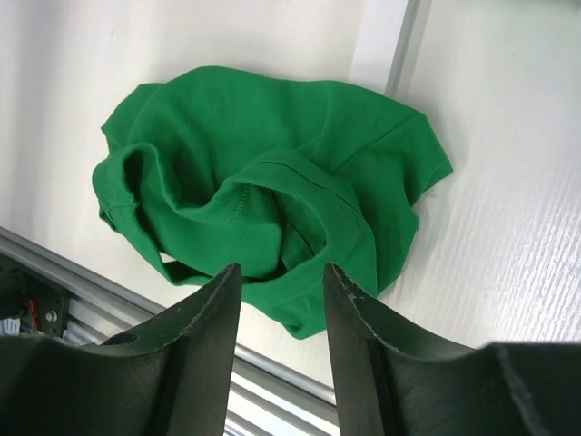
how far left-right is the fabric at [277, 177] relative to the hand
The left/right gap between the gripper fingers and the fabric measures 0.4cm left.

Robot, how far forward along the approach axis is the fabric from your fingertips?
The along-axis distance from the fingertips to the fabric works out to 7.3cm.

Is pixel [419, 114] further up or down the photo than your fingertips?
Pixel [419, 114] is further up in the photo.

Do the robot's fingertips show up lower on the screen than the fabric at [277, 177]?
Yes.

